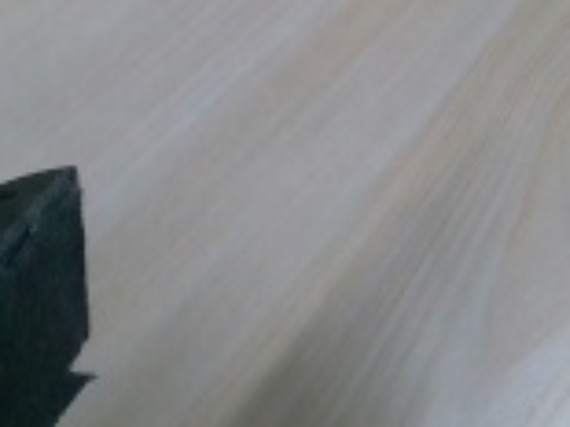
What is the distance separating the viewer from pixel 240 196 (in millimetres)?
152

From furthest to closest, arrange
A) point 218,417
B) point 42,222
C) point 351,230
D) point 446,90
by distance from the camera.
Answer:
1. point 446,90
2. point 351,230
3. point 218,417
4. point 42,222

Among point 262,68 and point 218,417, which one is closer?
point 218,417

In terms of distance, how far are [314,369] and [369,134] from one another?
0.052 metres

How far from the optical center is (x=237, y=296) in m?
0.144

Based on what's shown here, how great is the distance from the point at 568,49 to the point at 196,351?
11.7 cm

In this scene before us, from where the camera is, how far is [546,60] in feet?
0.613

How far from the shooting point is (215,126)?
6.21 inches

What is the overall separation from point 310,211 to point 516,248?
0.143ft

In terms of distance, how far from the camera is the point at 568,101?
0.601 feet

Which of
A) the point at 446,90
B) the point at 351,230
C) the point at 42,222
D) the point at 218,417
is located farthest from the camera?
the point at 446,90

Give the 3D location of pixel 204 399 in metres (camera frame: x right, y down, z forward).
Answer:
(-0.013, 0.031, 0.135)

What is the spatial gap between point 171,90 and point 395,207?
0.051m

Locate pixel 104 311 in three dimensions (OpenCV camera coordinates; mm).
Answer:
(-30, 16, 137)

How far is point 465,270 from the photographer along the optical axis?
6.17 inches

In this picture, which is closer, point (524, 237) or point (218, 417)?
point (218, 417)

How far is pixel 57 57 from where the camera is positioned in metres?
0.156

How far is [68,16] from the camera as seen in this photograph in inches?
6.33

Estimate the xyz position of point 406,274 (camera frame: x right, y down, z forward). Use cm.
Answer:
(2.3, 1.1, 15.3)

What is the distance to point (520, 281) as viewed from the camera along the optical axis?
159 mm

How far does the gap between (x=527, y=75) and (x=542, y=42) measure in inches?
0.49

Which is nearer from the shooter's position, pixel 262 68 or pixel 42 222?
pixel 42 222

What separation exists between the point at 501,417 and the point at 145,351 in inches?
2.55
